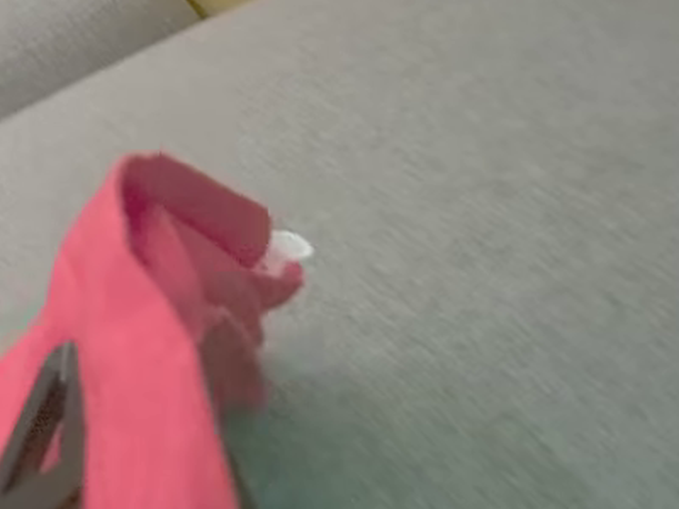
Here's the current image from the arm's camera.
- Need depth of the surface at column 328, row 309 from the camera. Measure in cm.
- The camera is 21.9 cm from the surface at column 328, row 309.
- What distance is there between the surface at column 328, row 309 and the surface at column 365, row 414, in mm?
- Best guess: 34 mm.
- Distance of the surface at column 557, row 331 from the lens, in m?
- 0.209 m.
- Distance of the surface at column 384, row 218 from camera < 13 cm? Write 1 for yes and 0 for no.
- 0
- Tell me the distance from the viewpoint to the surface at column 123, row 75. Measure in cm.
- It's 33.2 cm away.
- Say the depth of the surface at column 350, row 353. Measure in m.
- Approximately 0.208 m.
